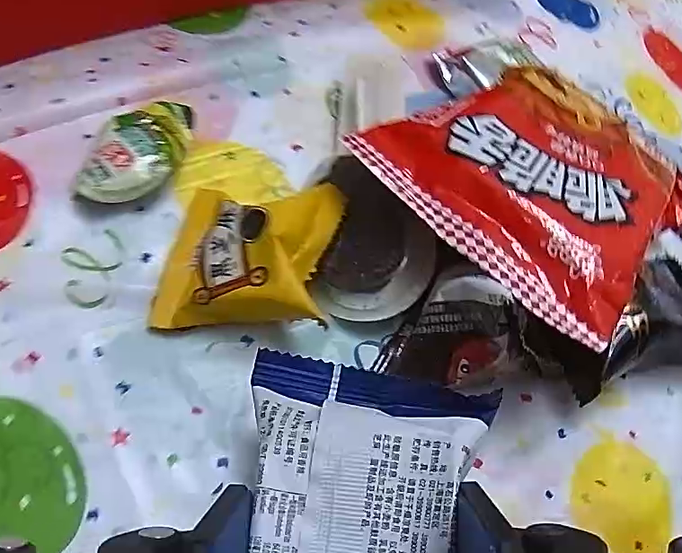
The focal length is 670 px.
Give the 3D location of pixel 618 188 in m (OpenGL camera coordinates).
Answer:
(0.094, 0.031, -0.214)

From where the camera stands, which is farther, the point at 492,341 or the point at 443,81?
the point at 443,81

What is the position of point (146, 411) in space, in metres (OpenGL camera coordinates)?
(-0.059, -0.040, -0.195)

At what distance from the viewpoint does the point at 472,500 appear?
0.134 meters

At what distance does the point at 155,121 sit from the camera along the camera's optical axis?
23.5 centimetres

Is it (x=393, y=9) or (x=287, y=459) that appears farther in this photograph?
(x=393, y=9)

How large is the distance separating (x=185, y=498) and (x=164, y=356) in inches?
1.79

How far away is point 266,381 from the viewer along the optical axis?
0.534ft

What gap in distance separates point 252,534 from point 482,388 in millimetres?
106

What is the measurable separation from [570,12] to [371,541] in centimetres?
33.6

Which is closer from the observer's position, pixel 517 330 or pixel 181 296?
pixel 517 330

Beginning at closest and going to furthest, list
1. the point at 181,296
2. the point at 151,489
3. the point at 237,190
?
the point at 151,489, the point at 181,296, the point at 237,190

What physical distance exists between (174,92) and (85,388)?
130 mm

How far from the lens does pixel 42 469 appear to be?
7.01 inches

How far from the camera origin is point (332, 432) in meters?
0.155

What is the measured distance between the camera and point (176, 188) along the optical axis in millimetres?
239

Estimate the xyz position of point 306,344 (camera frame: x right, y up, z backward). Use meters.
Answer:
(-0.011, -0.022, -0.218)

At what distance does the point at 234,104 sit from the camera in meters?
0.266

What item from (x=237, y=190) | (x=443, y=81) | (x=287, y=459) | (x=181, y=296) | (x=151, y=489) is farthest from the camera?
(x=443, y=81)

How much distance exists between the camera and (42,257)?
21.3 cm

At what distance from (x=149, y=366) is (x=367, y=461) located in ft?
0.279

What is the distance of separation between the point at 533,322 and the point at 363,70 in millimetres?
141

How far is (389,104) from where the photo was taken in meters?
0.261
